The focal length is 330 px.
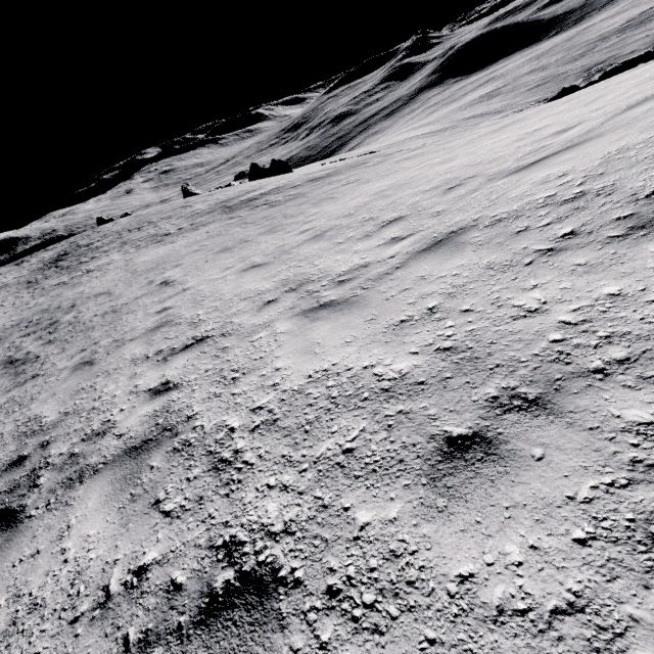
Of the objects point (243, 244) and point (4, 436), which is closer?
point (4, 436)

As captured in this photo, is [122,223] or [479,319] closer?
[479,319]

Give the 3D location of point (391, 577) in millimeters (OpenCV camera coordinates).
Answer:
(278, 1074, 1400)

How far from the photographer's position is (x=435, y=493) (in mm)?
1593

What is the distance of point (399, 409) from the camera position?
6.96ft

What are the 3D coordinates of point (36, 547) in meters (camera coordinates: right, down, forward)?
(-2.51, 1.90, 2.83)

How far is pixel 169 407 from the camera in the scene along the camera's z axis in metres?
3.82

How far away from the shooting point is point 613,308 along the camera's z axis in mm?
1977

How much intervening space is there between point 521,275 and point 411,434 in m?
1.75

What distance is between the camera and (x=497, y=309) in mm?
2506

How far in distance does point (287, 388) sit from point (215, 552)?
1.30 meters

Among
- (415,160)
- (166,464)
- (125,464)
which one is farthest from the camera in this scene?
(415,160)

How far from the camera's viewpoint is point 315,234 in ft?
26.3

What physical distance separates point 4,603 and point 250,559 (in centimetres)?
225

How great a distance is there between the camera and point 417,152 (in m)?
14.0

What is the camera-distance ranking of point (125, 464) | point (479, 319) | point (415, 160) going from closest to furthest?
point (479, 319) → point (125, 464) → point (415, 160)

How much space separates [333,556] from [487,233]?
350 centimetres

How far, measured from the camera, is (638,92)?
5.74 metres

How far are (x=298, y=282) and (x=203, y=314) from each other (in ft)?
6.95

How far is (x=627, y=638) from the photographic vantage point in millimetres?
963

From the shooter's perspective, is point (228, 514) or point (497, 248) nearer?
point (228, 514)

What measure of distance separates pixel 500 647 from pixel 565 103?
11.2 m

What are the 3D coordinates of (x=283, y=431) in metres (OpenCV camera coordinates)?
(-0.33, 0.80, 2.49)
